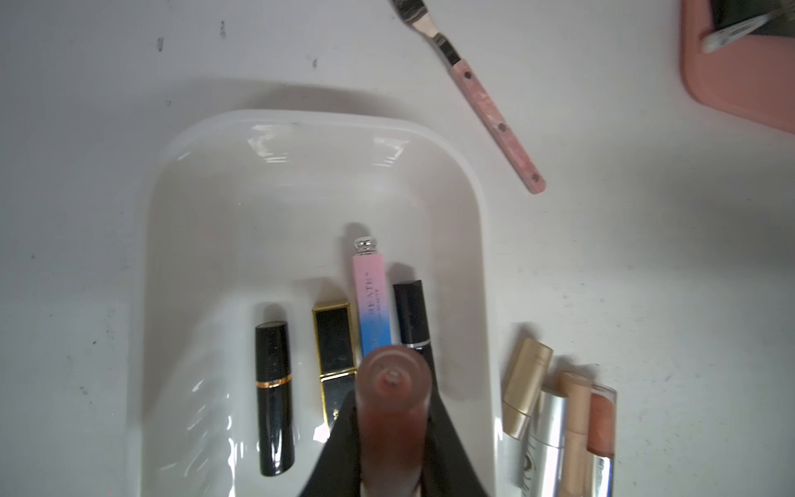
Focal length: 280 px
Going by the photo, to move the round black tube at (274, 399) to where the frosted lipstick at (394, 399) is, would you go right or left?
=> Right.
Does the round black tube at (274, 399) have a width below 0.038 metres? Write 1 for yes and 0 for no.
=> 1
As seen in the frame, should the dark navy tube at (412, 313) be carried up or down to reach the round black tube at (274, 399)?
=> Down.
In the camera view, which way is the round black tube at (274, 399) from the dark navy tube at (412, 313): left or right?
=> Left.
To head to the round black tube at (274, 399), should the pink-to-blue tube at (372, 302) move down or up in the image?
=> Down.
